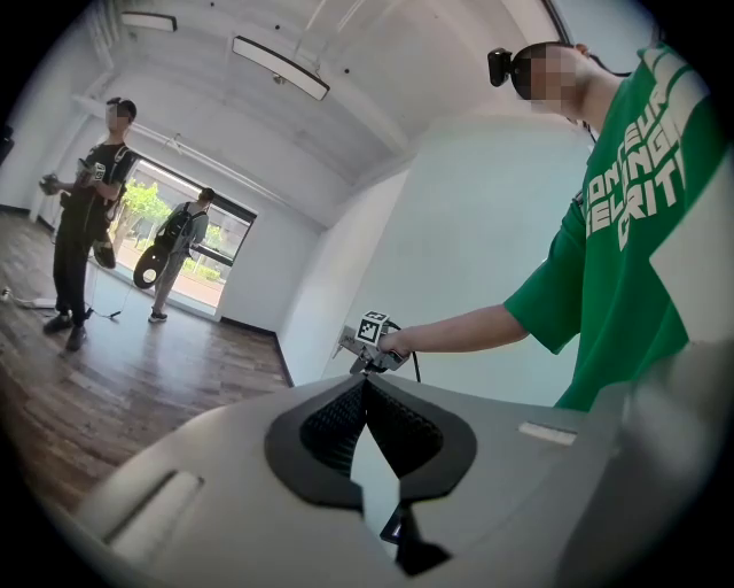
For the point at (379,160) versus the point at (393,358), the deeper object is the point at (379,160).
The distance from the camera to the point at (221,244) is 210 cm.
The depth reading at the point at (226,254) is 216 cm.
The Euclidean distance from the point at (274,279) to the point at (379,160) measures 244 cm.
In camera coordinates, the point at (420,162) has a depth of 145 cm.
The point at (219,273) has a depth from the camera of 214 cm.
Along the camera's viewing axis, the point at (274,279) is 247 cm out.
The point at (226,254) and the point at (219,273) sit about 31 cm from each other.
